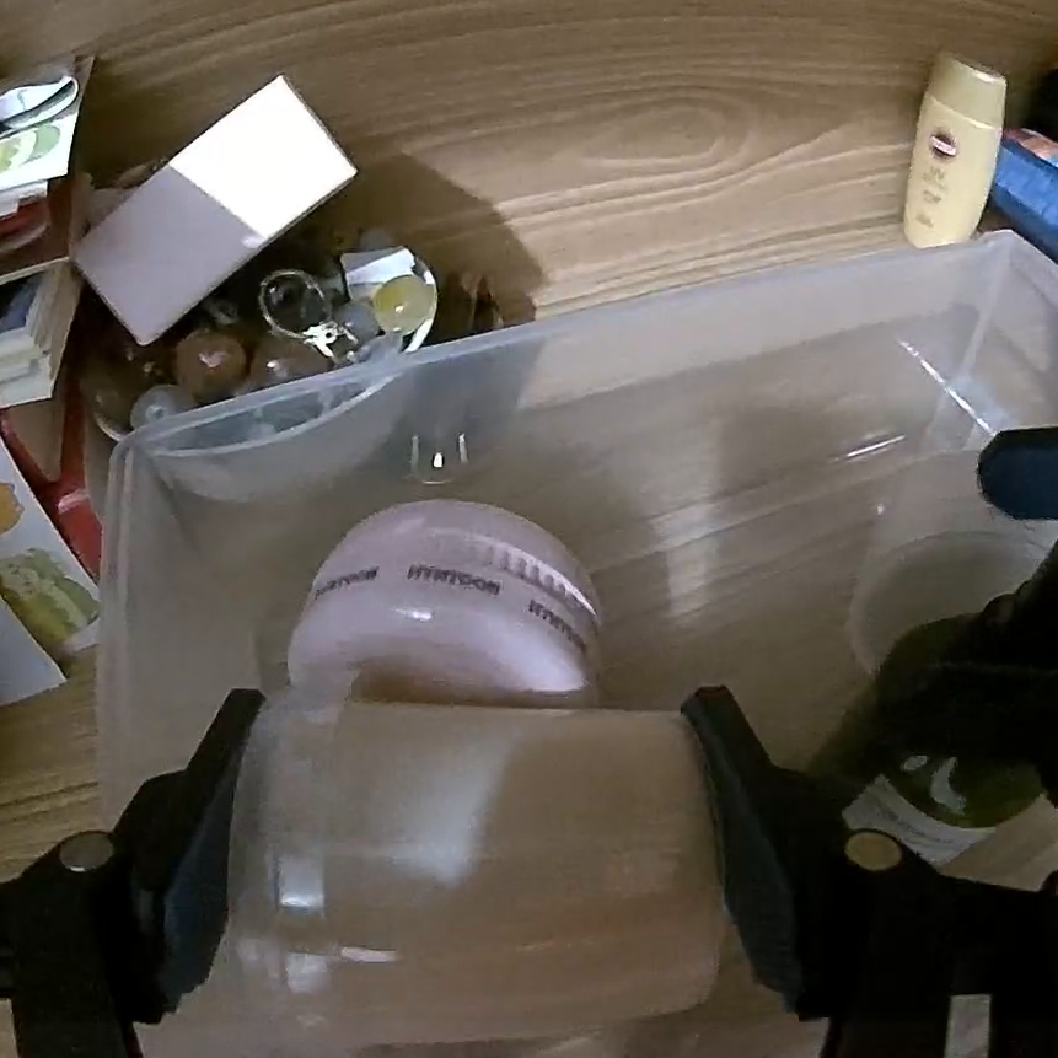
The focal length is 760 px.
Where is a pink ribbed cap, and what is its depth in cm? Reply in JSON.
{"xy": [454, 605], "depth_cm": 12.6}
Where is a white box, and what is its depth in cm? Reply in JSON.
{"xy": [214, 205], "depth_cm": 16.8}
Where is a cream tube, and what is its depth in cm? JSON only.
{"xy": [956, 145], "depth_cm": 26.6}
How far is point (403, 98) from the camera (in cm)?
23.1
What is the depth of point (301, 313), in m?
0.19
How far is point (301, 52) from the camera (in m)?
0.21
